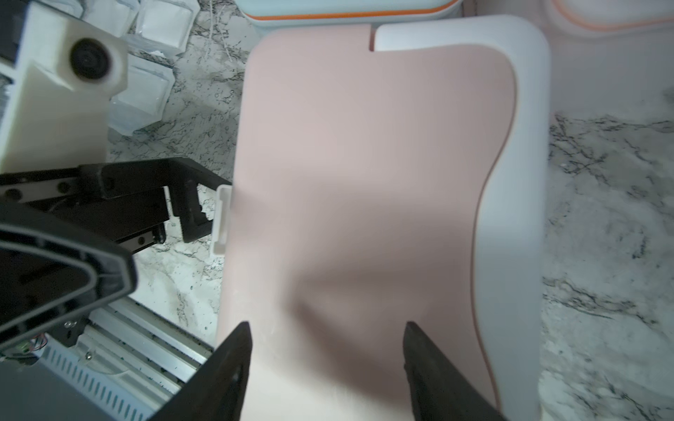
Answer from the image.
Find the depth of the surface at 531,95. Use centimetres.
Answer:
About 10.0 cm.
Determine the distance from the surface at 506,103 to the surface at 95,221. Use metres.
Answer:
About 0.228 m.
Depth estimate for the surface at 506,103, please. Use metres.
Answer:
About 0.103 m.
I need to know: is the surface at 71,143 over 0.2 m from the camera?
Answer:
No.
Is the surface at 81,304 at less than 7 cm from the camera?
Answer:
No.
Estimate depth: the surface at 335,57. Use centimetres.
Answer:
About 12.4 cm.
